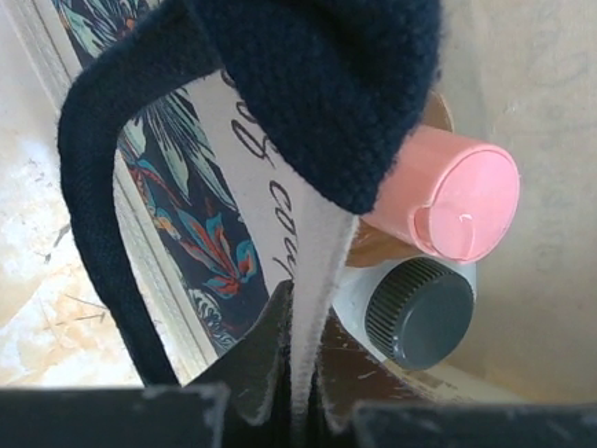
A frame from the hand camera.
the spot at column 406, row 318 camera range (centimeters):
15.7
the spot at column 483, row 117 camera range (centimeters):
20.4
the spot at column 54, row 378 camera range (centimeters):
30.5
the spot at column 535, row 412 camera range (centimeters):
3.3
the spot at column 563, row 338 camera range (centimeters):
22.7
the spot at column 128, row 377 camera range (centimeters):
32.8
